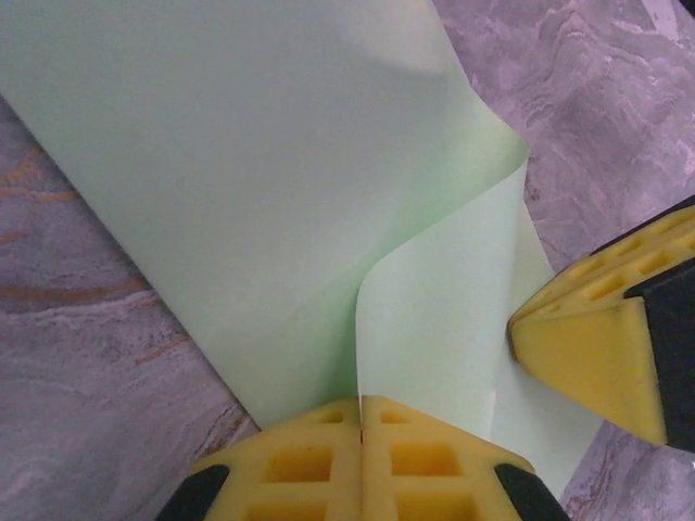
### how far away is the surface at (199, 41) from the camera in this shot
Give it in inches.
3.1 in

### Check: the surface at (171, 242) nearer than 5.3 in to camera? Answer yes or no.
Yes

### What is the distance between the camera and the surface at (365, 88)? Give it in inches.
3.9 in

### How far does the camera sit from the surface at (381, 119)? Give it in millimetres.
101 mm

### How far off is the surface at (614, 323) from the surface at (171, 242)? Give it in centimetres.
9.4 cm

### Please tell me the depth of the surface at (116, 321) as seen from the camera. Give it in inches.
2.8 in

